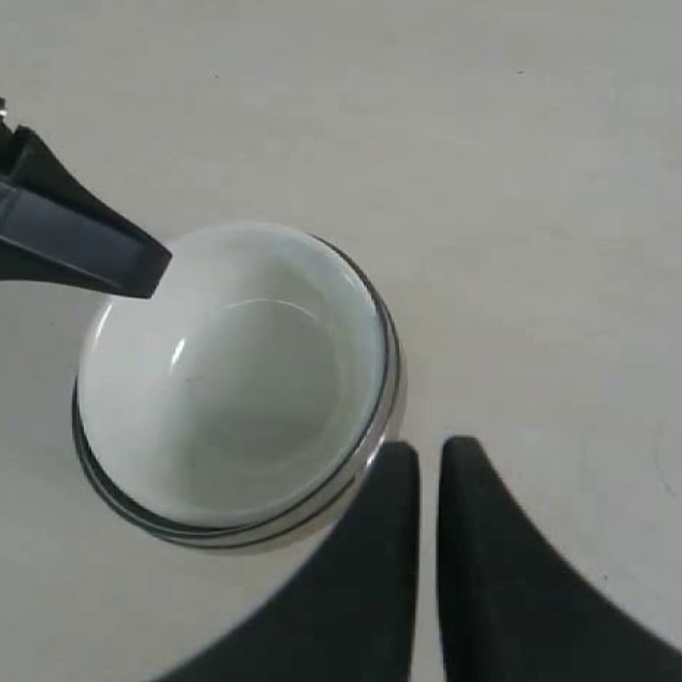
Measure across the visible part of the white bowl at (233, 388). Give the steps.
Actual size: about 13.0 cm
Opposite edges: (120, 490), (357, 270)
Size in pixels = sqrt((357 - 120)^2 + (490 - 270)^2) = 323 px
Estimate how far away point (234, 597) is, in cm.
34.2
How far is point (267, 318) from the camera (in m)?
0.37
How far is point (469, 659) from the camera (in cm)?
7.1
